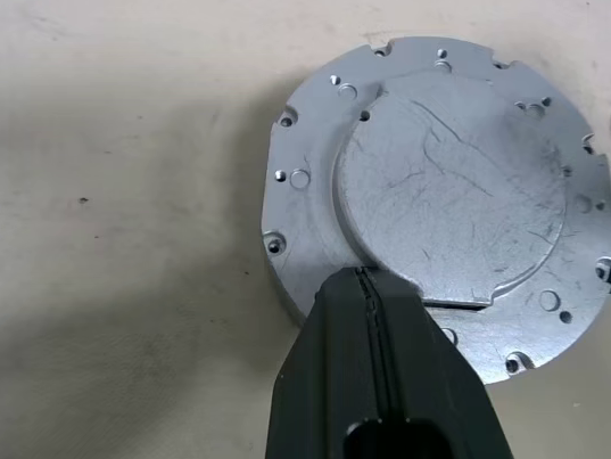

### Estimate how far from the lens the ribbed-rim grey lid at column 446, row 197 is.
4.3 in.

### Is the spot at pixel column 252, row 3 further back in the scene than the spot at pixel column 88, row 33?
Yes.

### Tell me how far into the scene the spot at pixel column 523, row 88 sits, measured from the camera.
5.2 in.

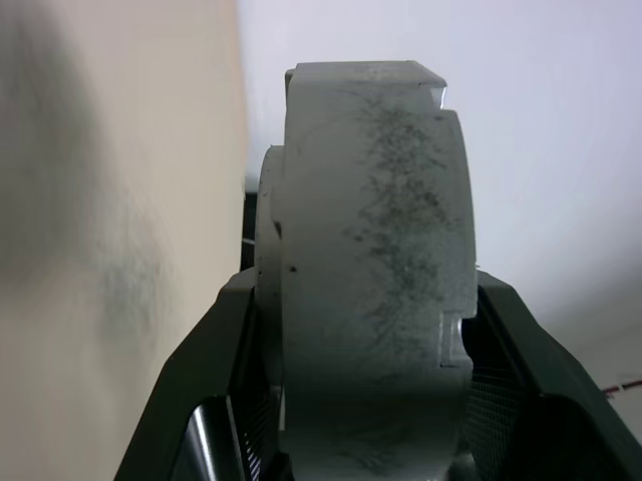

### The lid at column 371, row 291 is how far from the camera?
2.3 in.

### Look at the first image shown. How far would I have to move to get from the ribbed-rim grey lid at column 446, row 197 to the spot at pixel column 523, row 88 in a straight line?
2.0 in.

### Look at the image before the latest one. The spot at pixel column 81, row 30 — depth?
5.5 in.

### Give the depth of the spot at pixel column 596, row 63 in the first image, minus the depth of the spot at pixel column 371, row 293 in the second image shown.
6.8 in.

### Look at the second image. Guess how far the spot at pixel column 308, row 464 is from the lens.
2.6 in.

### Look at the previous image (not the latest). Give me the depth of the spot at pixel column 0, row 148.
4.7 in.

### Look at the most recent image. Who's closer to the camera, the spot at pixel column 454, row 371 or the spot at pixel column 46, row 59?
The spot at pixel column 454, row 371.

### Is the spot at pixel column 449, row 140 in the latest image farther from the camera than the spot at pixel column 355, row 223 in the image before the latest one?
No.

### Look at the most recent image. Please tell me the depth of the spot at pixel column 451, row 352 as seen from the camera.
2.4 in.

